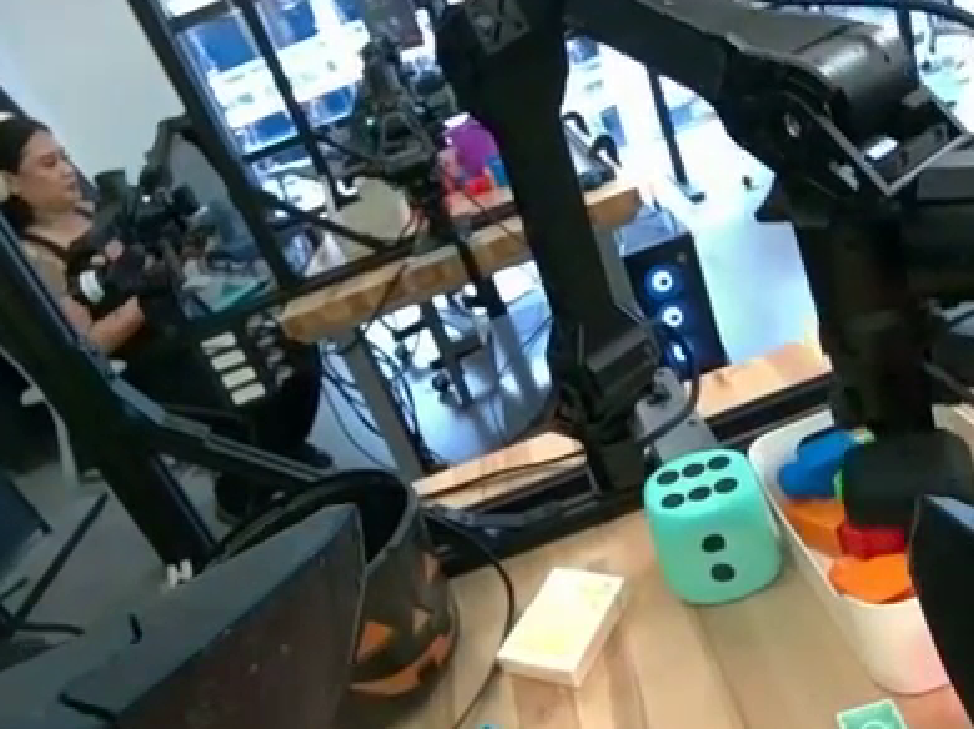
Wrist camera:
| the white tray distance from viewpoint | 44.2 cm |
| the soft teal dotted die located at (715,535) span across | 8.0 cm |
